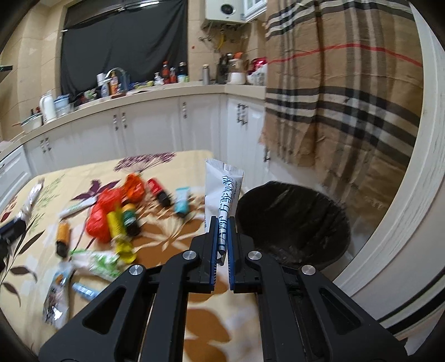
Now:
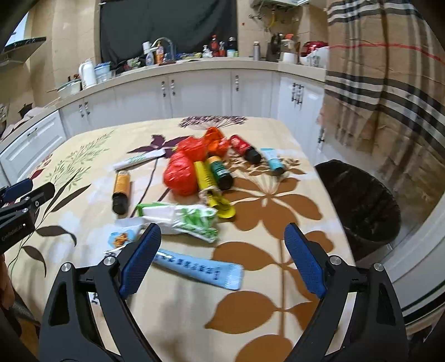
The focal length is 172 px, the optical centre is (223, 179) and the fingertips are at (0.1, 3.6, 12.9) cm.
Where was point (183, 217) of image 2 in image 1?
[96, 263]
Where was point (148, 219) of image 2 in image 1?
[75, 263]
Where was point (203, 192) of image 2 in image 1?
[114, 240]
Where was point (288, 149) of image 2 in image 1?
[204, 185]
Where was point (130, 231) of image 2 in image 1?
[65, 273]
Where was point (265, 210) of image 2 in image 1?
[164, 254]
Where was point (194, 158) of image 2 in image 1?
[108, 210]
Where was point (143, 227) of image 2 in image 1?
[72, 270]
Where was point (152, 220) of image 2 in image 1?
[77, 264]
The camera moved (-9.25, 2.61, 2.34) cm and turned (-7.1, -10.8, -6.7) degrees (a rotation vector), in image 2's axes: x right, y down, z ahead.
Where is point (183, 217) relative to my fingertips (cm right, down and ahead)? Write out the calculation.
Match in image 1: (96, 263)
Lens distortion: too large to triangulate
Depth ~ 15.8 cm
Right of the camera ~ -3.8 cm
Down from the camera ~ 3.6 cm
From the fingertips = (right, down, depth) - fingertips = (-3.8, 3.6, 15.8) - (0.1, 3.6, 12.9) = (-3.9, 0.0, 2.9) cm
Would closing now pinch that exact spot? no
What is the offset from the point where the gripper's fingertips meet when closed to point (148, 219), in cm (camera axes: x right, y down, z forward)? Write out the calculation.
Match in image 1: (75, 263)
Lens distortion: too large to triangulate
Depth ~ 15.6 cm
Right of the camera ~ -7.4 cm
Down from the camera ~ 3.9 cm
From the fingertips = (right, down, depth) - fingertips = (-7.4, 3.9, 15.6) - (0.1, 3.6, 12.9) = (-7.5, 0.3, 2.7) cm
Would closing now pinch that exact spot? no
